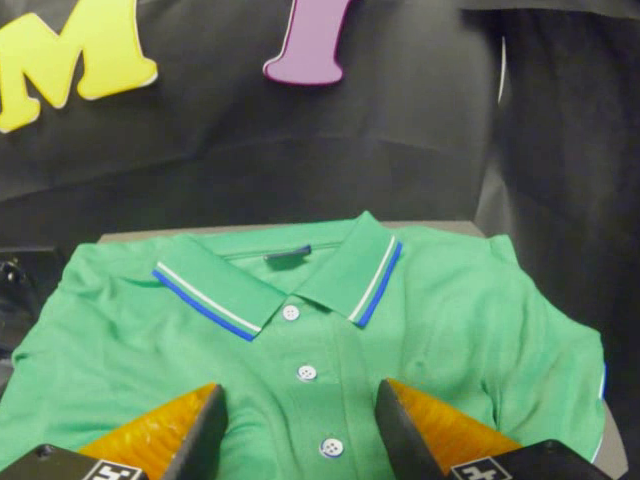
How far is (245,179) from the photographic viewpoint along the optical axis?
1.915 ft

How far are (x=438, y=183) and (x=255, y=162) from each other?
1.157 ft

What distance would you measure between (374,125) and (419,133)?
84mm

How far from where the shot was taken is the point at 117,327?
154 millimetres

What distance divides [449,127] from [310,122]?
0.26 meters

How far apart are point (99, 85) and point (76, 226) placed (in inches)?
12.98

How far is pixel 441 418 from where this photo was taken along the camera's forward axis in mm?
97

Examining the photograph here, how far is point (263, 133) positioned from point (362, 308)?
1.540 feet

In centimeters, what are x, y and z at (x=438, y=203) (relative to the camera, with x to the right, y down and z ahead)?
(24.2, -8.9, 62.5)

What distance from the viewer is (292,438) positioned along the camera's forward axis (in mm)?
107

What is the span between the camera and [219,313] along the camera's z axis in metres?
0.16

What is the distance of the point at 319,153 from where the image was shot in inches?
22.83

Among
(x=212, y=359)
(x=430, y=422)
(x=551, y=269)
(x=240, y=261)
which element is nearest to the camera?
(x=430, y=422)

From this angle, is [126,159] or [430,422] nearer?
[430,422]

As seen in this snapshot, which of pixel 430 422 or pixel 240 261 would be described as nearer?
pixel 430 422

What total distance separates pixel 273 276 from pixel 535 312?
0.534 ft

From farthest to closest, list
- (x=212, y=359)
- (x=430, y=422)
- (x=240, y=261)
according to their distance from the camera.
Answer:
(x=240, y=261) → (x=212, y=359) → (x=430, y=422)

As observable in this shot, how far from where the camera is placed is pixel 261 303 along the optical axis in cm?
16.6

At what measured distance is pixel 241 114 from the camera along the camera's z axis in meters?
0.51

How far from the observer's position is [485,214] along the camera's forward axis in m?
0.57

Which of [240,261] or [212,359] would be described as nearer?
[212,359]

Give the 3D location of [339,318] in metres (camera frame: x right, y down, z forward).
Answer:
(0.010, 0.046, 0.160)

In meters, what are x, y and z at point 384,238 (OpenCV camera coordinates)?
(0.042, -0.002, 0.207)
